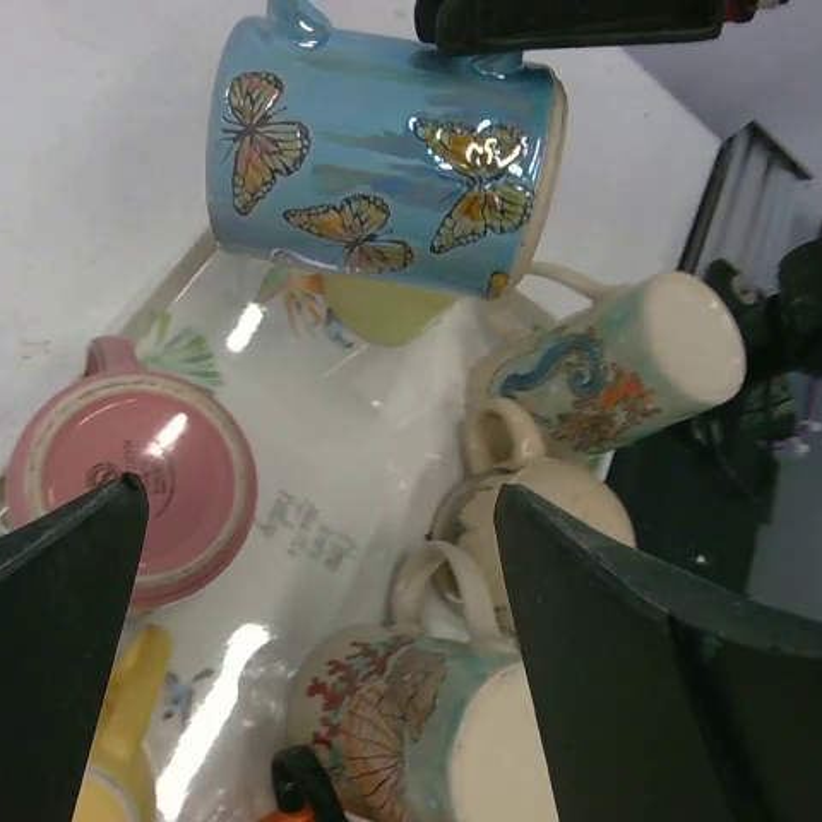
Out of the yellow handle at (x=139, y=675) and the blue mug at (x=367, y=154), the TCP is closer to the blue mug.
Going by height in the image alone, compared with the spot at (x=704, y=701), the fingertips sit higher.
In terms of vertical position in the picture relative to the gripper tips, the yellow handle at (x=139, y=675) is further down.
